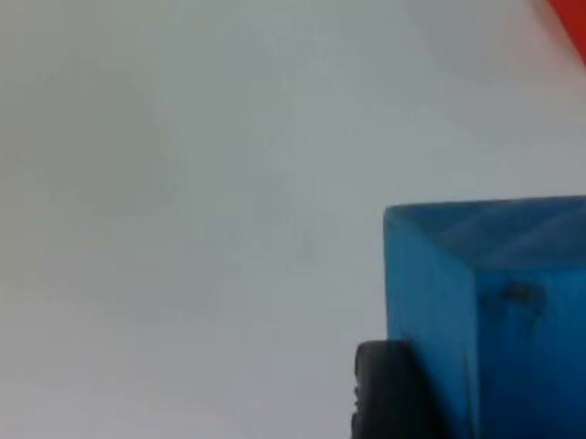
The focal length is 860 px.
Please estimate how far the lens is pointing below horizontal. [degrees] 83
